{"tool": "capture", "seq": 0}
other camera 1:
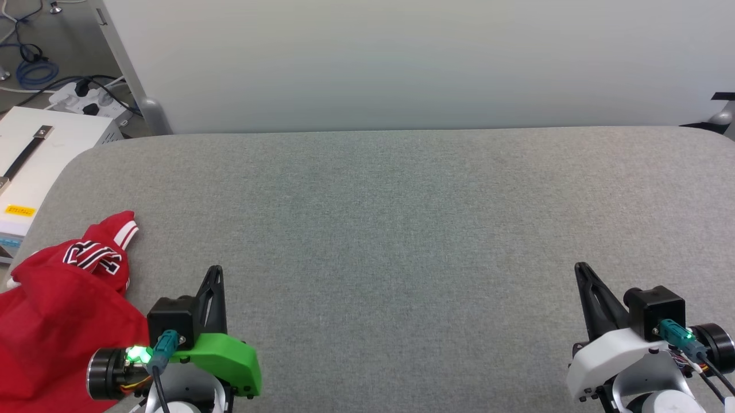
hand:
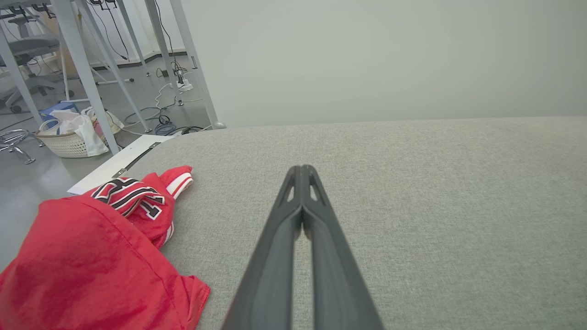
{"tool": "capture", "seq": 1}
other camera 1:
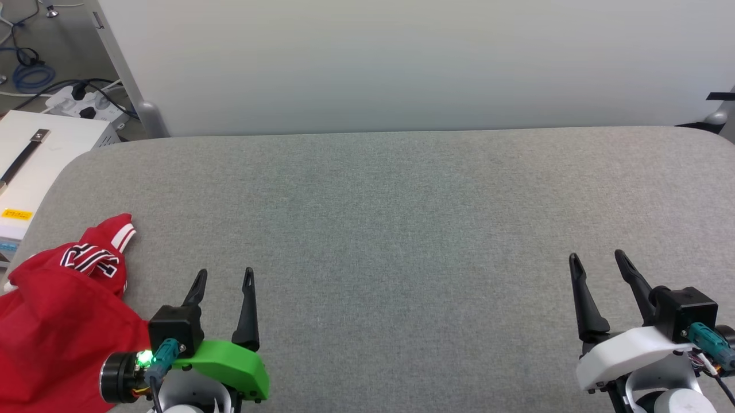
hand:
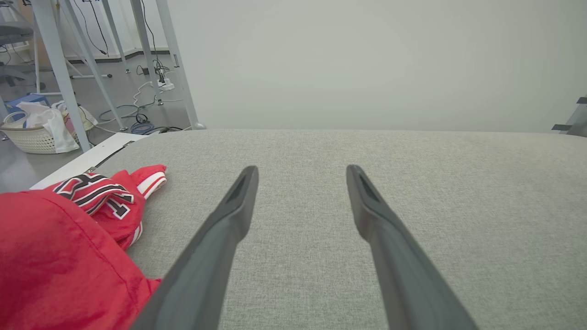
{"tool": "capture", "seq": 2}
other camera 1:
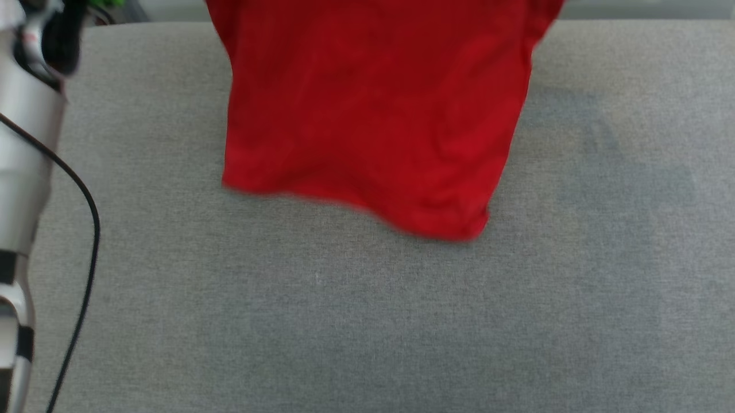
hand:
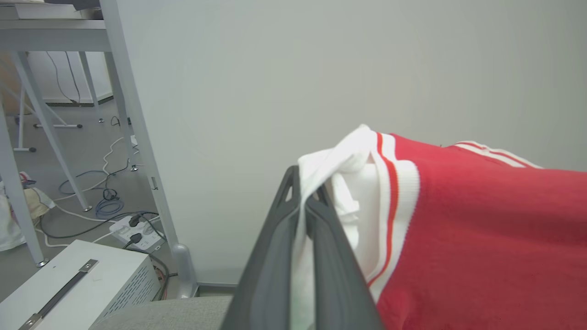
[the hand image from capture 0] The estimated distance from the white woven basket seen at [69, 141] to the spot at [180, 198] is 1.182 m.
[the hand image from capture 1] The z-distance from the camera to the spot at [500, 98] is 0.617 m.
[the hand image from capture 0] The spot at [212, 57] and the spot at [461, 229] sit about 0.664 m from each other.
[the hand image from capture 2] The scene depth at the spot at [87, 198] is 1.071 m.
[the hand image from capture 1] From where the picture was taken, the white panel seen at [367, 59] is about 0.580 m away.
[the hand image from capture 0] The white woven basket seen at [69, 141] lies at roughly 1.043 m from the camera.
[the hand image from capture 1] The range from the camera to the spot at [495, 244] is 0.233 m.
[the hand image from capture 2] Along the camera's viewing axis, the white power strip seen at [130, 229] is 0.888 m out.
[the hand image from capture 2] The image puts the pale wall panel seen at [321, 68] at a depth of 0.368 m.
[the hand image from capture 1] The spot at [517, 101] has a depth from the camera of 0.619 m.
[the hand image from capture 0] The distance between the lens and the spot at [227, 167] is 0.358 m.
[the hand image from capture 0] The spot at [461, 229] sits 0.234 m from the camera.
